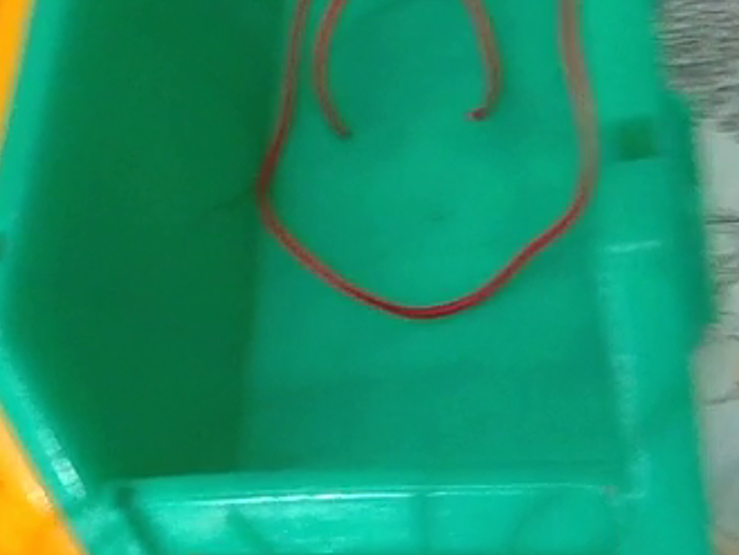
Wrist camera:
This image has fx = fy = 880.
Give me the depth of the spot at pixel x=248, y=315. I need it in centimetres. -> 22.2 cm
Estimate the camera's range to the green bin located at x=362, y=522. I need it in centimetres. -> 15.1 cm
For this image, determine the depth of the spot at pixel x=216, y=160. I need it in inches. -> 8.6 in
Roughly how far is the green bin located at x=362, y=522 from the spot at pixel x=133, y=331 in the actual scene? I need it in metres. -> 0.065 m
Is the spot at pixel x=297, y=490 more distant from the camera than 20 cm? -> no
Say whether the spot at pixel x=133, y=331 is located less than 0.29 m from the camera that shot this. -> yes
